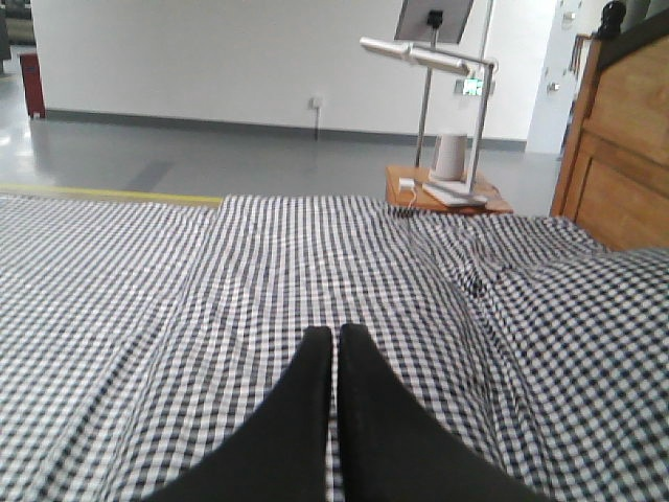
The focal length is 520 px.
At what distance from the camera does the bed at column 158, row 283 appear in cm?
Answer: About 112.4 cm.
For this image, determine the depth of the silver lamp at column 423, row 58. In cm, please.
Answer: About 166.5 cm.
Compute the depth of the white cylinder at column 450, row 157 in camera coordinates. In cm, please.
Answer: About 195.3 cm.
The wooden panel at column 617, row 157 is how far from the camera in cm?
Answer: About 130.6 cm.
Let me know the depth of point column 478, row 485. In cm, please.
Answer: About 6.2 cm.
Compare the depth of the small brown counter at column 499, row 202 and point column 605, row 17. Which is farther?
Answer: The small brown counter at column 499, row 202.
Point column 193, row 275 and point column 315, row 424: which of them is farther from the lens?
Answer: Point column 193, row 275.
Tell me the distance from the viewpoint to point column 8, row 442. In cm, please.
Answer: About 69.2 cm.
